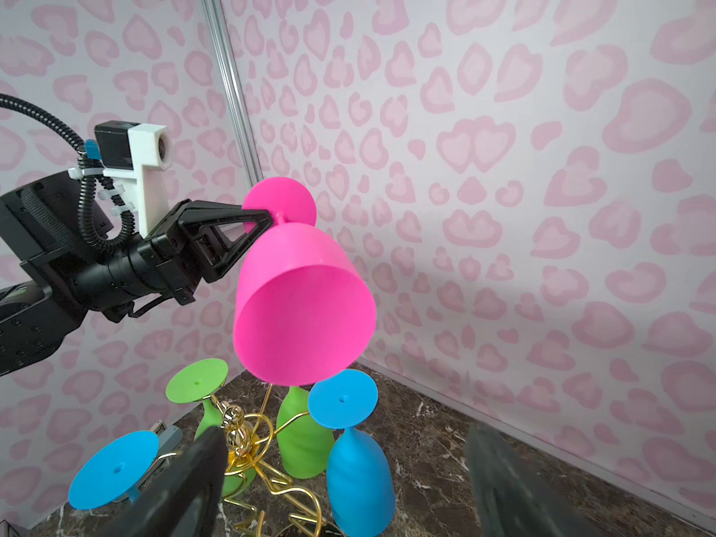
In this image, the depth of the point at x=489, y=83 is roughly 45 centimeters.
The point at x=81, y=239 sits 26 centimeters from the camera.
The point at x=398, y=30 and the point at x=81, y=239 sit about 52 centimeters from each other.
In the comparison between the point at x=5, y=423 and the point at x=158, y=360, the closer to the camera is the point at x=5, y=423.
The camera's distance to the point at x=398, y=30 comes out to 50 centimeters.
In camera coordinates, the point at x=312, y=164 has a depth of 72 centimeters.
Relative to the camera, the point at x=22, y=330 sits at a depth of 25 centimeters.
